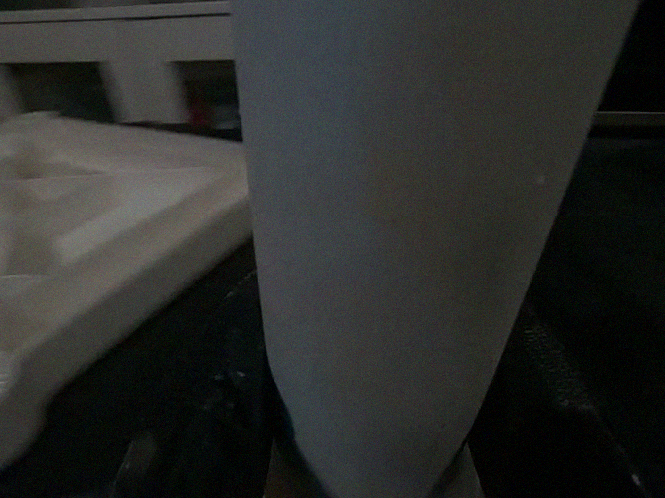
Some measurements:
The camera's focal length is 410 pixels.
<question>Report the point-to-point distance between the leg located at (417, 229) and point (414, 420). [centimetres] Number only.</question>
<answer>3.6</answer>
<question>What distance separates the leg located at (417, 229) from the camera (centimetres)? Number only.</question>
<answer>4.9</answer>
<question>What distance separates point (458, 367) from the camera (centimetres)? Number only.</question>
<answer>6.3</answer>
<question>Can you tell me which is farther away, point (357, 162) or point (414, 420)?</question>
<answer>point (414, 420)</answer>
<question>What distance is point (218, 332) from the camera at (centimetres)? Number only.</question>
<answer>7.4</answer>
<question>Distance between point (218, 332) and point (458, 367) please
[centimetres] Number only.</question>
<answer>4.1</answer>
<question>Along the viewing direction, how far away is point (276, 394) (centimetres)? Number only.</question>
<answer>7.5</answer>
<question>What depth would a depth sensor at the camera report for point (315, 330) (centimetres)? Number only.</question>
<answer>6.1</answer>
